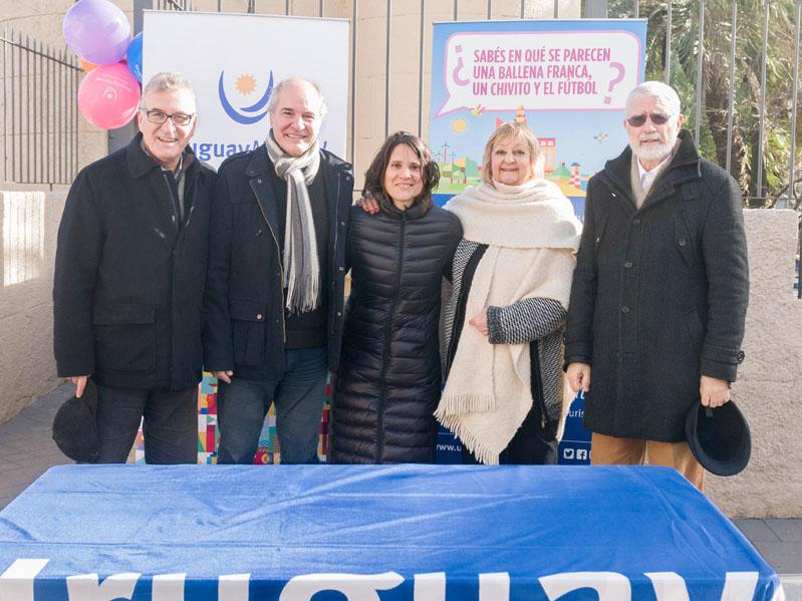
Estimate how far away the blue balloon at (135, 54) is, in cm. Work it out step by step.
Endpoints: (140, 32), (139, 83)
Real span ≈ 33.6 cm
Span in pixels = √((140 − 139)² + (83 − 32)²) = 51 px
Focal length ≈ 890 px
Distance = focal length × real span / span in pixels = 890 × 33.6 / 51 = 586.4 cm
